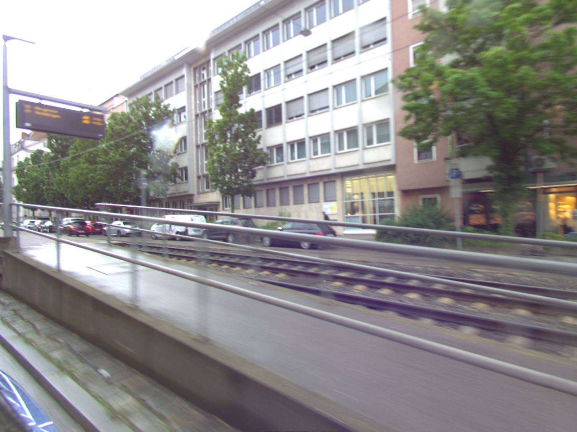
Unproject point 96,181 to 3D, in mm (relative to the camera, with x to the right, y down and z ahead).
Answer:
(-19781, -3408, 37758)

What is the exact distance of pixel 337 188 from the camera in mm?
24926

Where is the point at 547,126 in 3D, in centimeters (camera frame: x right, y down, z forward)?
(970, -327, 1311)

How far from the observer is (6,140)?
7.38 metres

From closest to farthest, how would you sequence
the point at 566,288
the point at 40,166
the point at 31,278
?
1. the point at 31,278
2. the point at 566,288
3. the point at 40,166

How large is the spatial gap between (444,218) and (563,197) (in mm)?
5738

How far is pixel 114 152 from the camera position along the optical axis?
118 ft

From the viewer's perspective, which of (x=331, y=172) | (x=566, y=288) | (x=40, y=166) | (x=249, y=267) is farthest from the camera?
(x=40, y=166)

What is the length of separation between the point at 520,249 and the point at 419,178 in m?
7.66

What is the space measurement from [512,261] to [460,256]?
1972mm

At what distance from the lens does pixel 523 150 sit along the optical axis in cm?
1380

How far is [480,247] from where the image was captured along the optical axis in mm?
14725

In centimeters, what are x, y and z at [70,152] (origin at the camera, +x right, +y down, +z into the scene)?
(-2767, -784, 4672)

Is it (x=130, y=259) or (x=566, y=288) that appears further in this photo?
(x=566, y=288)

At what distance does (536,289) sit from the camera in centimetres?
729

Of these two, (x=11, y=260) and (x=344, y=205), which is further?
(x=344, y=205)

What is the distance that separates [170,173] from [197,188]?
319 centimetres

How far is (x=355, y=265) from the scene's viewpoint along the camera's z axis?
11421 millimetres

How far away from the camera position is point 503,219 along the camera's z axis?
1460 cm

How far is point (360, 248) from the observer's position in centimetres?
1856

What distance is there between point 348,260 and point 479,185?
845cm

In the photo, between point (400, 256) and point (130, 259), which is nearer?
point (130, 259)

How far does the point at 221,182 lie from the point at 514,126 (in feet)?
65.8
